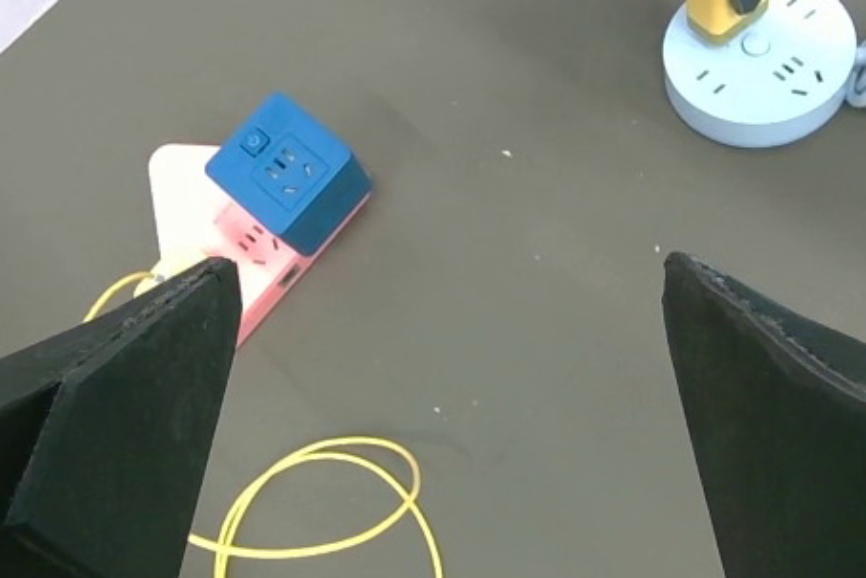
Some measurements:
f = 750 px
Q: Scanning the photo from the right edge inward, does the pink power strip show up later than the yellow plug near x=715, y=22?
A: yes
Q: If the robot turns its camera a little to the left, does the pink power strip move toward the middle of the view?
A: yes
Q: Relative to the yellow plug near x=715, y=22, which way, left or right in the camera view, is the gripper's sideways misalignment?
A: left
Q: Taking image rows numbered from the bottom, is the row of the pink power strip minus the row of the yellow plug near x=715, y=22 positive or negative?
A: negative
